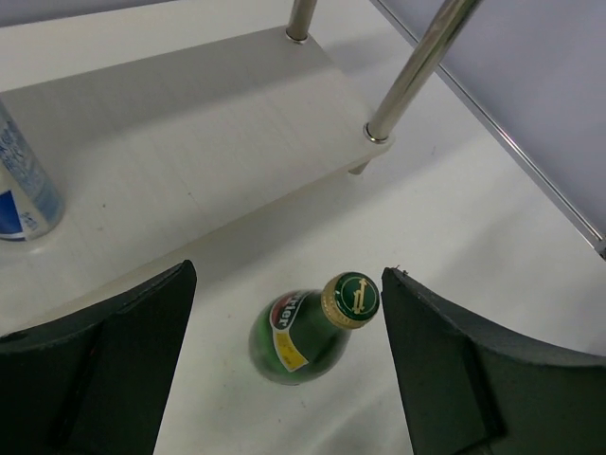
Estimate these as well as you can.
- closest to fingertips? the shelf leg at (453, 14) / the green bottle
Answer in JSON.
- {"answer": "green bottle"}
- How far is the can from my fingertips in cm? Answer in JSON.
- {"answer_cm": 19.5}
